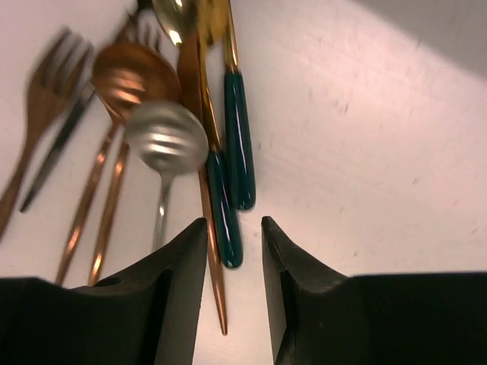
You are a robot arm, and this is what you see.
Q: Switching this landscape shot to portrait by rotating it 90 degrees to the right, is the silver spoon located at 166,136 below or above the fork located at 53,84?
A: below
Q: Which direction, right or left, do you sweep the fork located at 53,84 to get it farther from the gripper, as the camera sees it?
A: left
Q: Is the pixel column number of the silver spoon located at 166,136 higher than that of the image's centre column?
A: no
